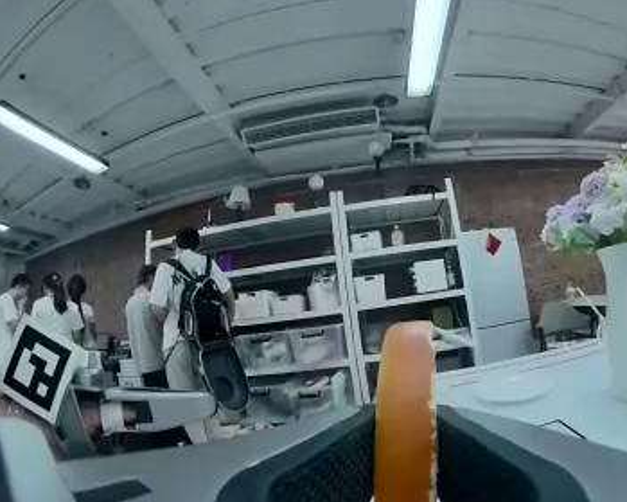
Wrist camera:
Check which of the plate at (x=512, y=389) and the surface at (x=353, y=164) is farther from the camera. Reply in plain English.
That's the surface at (x=353, y=164).
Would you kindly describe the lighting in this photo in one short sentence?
The room is lit by bright tube-like ceiling lights, and the picture has a cool, bluish-green tint.
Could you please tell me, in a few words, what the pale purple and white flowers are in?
A white vase
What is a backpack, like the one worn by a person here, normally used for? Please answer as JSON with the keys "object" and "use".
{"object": "backpack", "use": "carrying belongings on the back"}
